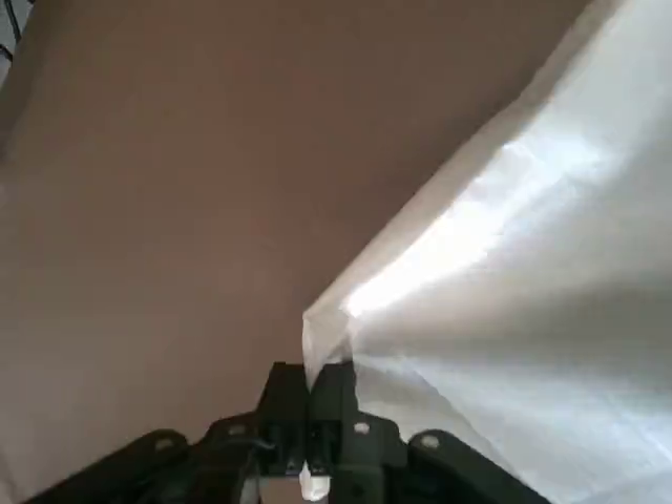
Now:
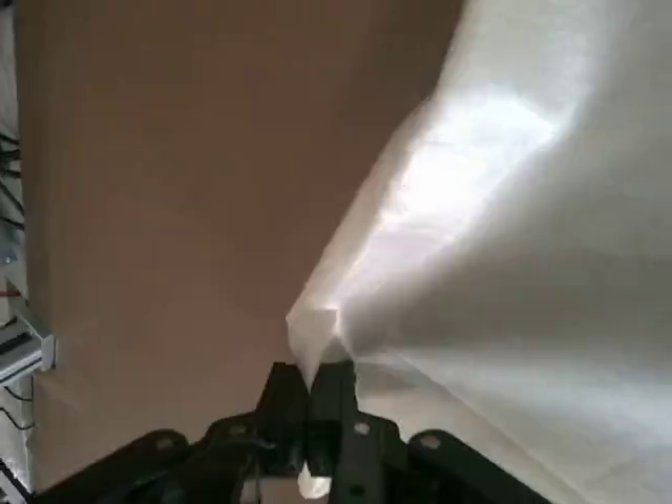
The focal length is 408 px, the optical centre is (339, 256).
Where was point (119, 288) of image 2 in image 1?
[100, 149]
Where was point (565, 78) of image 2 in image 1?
[579, 66]
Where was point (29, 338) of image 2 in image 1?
out of view
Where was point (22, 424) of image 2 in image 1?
out of view
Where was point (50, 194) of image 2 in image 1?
[61, 31]
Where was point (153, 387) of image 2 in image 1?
[95, 261]
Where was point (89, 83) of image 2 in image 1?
out of view
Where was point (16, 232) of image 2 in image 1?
out of view
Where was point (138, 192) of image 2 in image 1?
[162, 57]
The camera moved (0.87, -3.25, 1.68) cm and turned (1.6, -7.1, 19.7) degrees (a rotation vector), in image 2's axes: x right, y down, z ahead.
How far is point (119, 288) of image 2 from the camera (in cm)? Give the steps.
Match in image 1: (100, 149)
Lens distortion: small
Without the rotation = (100, 149) rotated by (-1.6, 7.1, -19.7) degrees = (145, 240)
Parallax in y = 240 - 288 = -48 px
Pixels from centre = 240 - 256 = -16 px
Depth = (focal length × move down - pixels from centre × move ahead) / parallax = (408 × (-3.25) - (-16) × 1.68) / (-48) = (-1326 - (-26.88)) / (-48) = -1299.12 / (-48) = 27.1 cm
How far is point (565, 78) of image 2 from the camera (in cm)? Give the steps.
Match in image 1: (579, 66)
Lens distortion: small
Without the rotation = (579, 66) rotated by (-1.6, 7.1, -19.7) degrees = (563, -16)
Parallax in y = -16 - 78 = -94 px
Pixels from centre = -16 - 256 = -272 px
Depth = (focal length × move down - pixels from centre × move ahead) / parallax = (408 × (-3.25) - (-272) × 1.68) / (-94) = (-1326 - (-456.96)) / (-94) = -869.04 / (-94) = 9.2 cm
